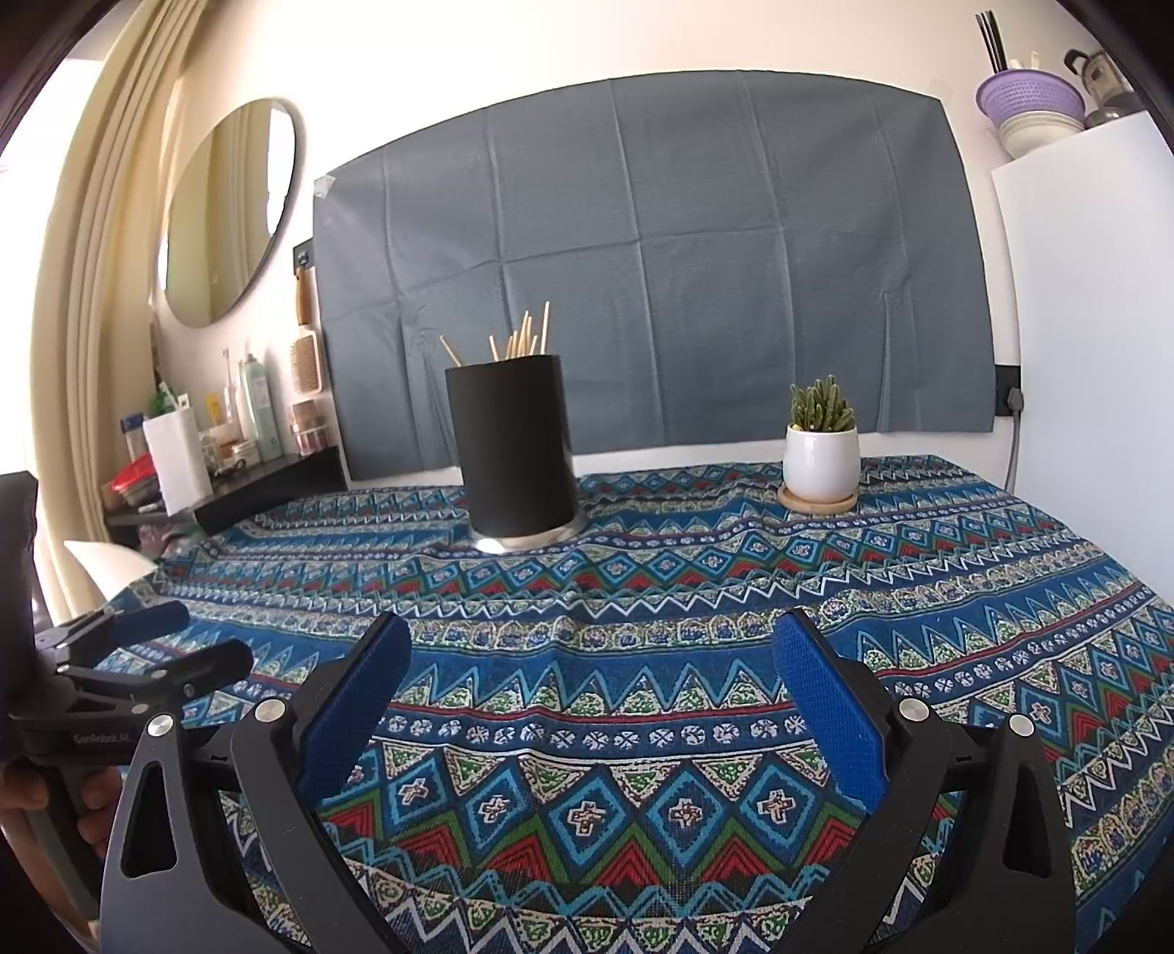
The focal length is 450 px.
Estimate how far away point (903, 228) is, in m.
0.478
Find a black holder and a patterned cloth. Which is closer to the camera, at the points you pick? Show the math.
Black holder: at (507, 409), depth ≈ 36.5 cm
Patterned cloth: at (593, 763), depth ≈ 16.5 cm
Depths: 16.5 < 36.5
Closer to the camera: patterned cloth
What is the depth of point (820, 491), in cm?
37.6
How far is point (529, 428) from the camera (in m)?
0.375
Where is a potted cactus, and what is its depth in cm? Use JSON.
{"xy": [821, 459], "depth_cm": 36.5}
